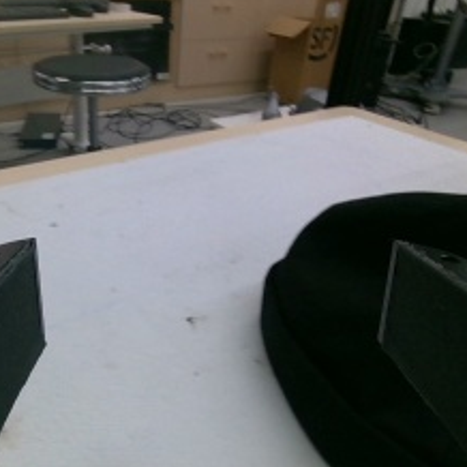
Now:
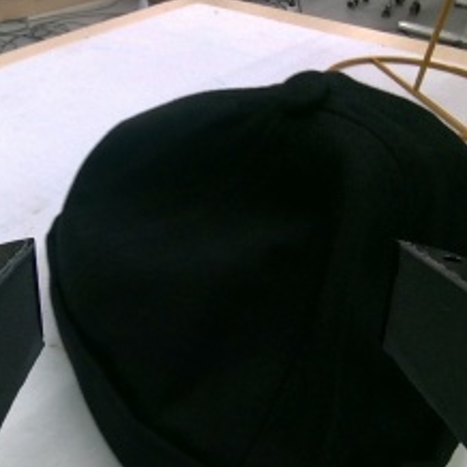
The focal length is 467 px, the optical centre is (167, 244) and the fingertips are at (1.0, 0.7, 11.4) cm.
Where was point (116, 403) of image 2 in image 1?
[335, 400]
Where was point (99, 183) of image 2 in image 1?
[319, 244]
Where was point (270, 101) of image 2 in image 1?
out of view
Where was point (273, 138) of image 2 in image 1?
out of view
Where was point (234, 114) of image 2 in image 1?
[448, 210]
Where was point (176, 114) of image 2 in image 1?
[394, 204]
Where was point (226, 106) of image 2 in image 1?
[440, 203]
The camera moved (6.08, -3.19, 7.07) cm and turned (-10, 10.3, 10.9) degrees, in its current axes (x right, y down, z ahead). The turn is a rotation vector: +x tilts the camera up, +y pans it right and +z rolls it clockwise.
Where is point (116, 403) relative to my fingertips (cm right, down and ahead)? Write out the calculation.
Same point in image 1: (335, 400)
Lens distortion: small
Without the rotation = (335, 400) rotated by (10, -10.3, -10.9) degrees = (258, 285)
Parallax in x = 258 - 116 = 142 px
Pixels from centre = 258 - 167 = 91 px
Depth = (focal length · move right - pixels from centre · move ahead) / parallax = (467 · 6.08 - 91 · 7.07) / 142 = (2839.36 - 643.37) / 142 = 2195.99 / 142 = 15.5 cm
Right of the camera = (x - centre x) · depth / focal length = (116 - 167) · 15.5 / 467 = -1.7 cm
Down from the camera = (y - centre y) · depth / focal length = (403 - 244) · 15.5 / 467 = 5.3 cm
Offset = (right, down, depth) - fingertips = (-1.7, 5.3, 15.5) - (1.0, 0.7, 11.4) = (-2.7, 4.6, 4.1) cm
Would closing now pinch that exact spot? no
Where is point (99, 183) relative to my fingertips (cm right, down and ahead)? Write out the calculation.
Same point in image 1: (319, 244)
Lens distortion: small
Without the rotation = (319, 244) rotated by (10, -10.3, -10.9) degrees = (222, 143)
Parallax in x = 222 - 99 = 123 px
Pixels from centre = 222 - 167 = 55 px
Depth = (focal length · move right - pixels from centre · move ahead) / parallax = (467 · 6.08 - 55 · 7.07) / 123 = (2839.36 - 388.85) / 123 = 2450.51 / 123 = 19.9 cm
Right of the camera = (x - centre x) · depth / focal length = (99 - 167) · 19.9 / 467 = -2.9 cm
Down from the camera = (y - centre y) · depth / focal length = (183 - 244) · 19.9 / 467 = -2.6 cm
Offset = (right, down, depth) - fingertips = (-2.9, -2.6, 19.9) - (1.0, 0.7, 11.4) = (-3.9, -3.3, 8.5) cm
Would closing now pinch that exact spot? no
